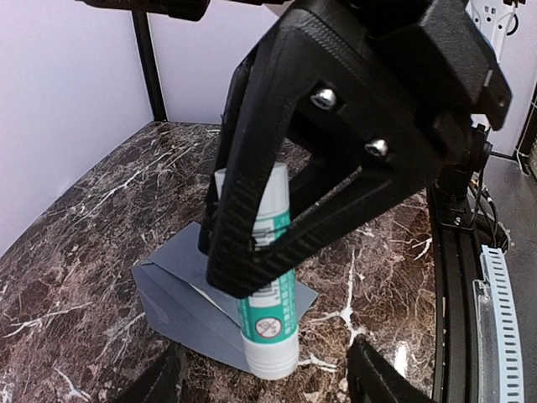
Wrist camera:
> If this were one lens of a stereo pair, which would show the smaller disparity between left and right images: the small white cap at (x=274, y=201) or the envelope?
The envelope.
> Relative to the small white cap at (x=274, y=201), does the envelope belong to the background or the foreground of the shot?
The background.
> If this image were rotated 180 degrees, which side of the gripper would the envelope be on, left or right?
Right.
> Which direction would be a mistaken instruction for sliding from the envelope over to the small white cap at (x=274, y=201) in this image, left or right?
Left.
